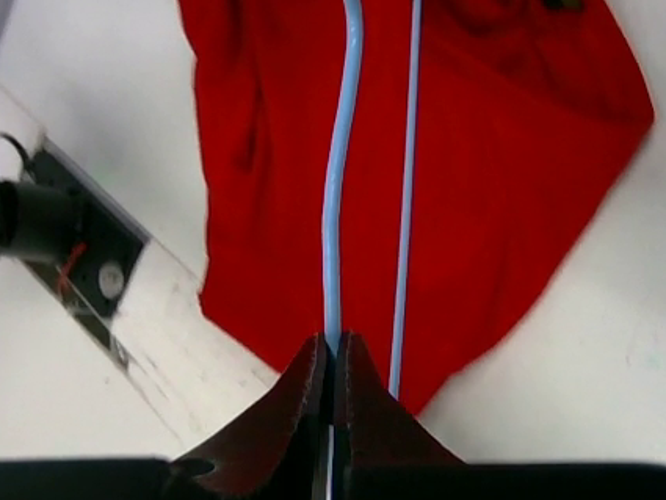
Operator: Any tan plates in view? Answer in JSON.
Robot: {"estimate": false}
Operator: Point (513, 58) nearer to the lens than point (121, 489)? Answer in JSON.
Robot: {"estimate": false}
Operator: Let me know the depth of the red shirt located at (514, 123). (Unit: centimetres) Answer in JSON.
Robot: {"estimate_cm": 30.8}
